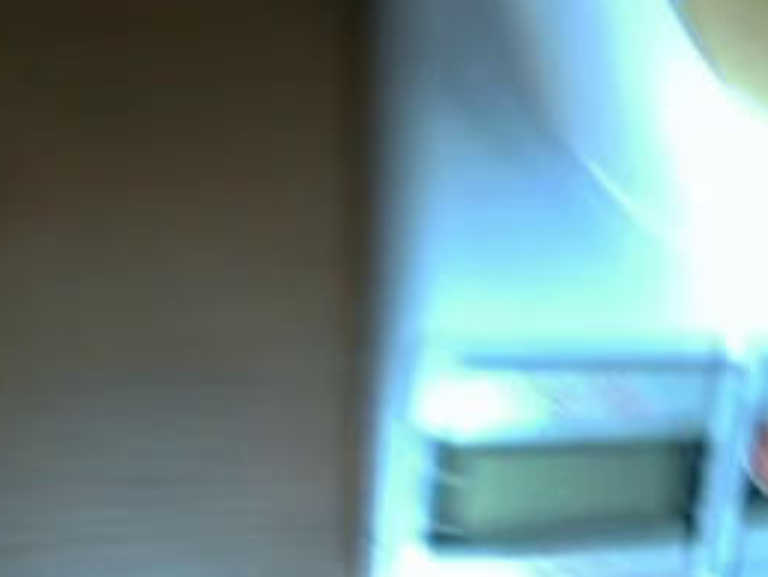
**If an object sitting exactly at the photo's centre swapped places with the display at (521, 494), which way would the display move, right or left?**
left

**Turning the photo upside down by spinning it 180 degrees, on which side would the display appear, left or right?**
left

